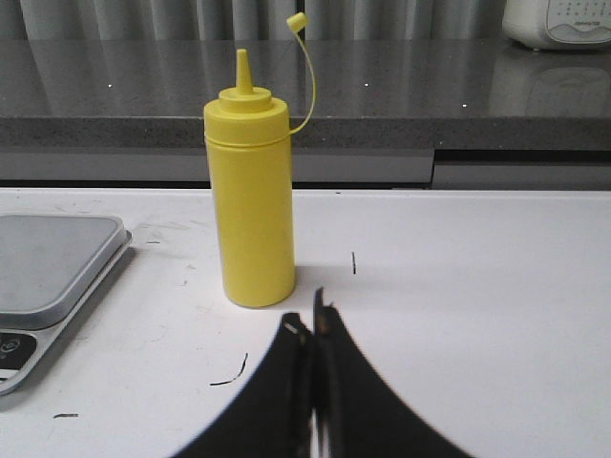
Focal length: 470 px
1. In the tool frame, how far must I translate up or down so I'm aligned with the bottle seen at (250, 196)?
down 3.4 cm
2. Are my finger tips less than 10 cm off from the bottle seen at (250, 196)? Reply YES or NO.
NO
